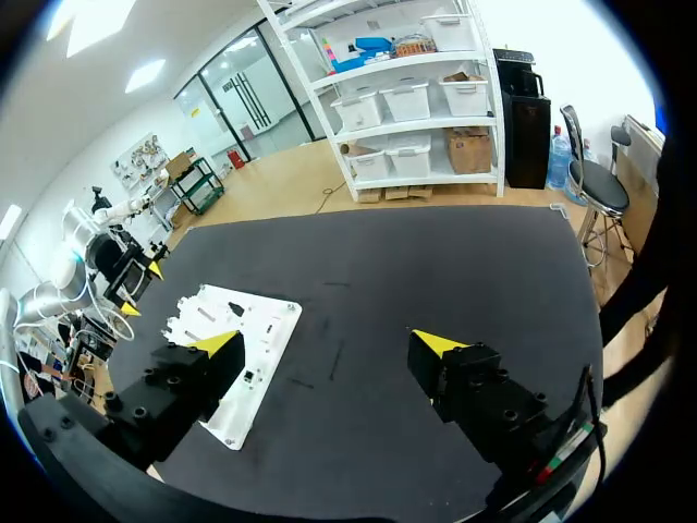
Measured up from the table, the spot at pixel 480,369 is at 7 in.
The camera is 11 in above the table.
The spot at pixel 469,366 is 8 in above the table.
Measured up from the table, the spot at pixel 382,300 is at 0 in.
